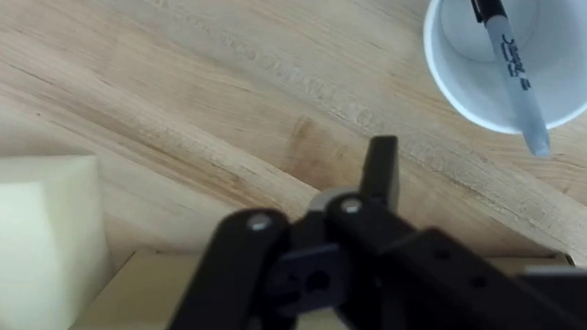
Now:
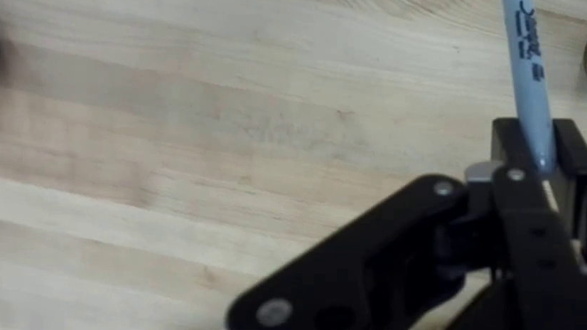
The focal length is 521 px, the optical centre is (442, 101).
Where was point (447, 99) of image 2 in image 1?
out of view
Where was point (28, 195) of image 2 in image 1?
out of view
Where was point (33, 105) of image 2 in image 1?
out of view
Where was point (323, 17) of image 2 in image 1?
out of view
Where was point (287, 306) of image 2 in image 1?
on the gripper
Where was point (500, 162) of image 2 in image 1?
on the gripper
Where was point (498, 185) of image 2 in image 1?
on the gripper
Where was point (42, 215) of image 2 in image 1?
out of view
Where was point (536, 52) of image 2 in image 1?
moved
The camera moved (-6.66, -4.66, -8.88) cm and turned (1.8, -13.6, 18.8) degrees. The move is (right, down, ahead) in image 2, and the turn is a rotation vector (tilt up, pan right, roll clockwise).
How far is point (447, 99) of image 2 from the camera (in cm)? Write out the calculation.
Match in image 1: out of view, so can't triangulate
Estimated depth ≈ 42.4 cm
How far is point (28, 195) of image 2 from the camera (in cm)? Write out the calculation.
Match in image 1: out of view, so can't triangulate
Estimated depth ≈ 47.9 cm
